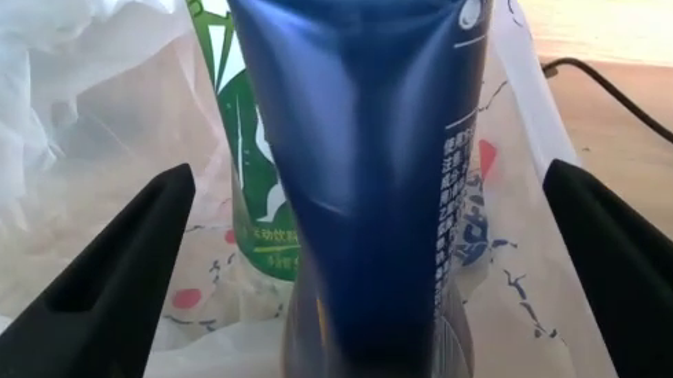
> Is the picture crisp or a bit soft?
A bit soft and blurry
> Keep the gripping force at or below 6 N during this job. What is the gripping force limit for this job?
The gripping force limit is 6 N.
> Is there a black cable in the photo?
Yes, at the right side
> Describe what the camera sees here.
A dark blue tube with white print stands upright between two black gripper fingers. Behind it are a green and white package and a thin whitish plastic bag with printed marks. A light wooden surface and a black cable show at the upper right.
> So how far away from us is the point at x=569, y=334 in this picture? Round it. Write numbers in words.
sixteen centimetres
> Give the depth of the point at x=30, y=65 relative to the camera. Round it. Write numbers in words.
sixteen centimetres
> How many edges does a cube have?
Twelve edges
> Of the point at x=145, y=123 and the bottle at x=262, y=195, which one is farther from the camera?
the point at x=145, y=123
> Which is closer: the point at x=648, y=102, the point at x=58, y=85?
the point at x=58, y=85
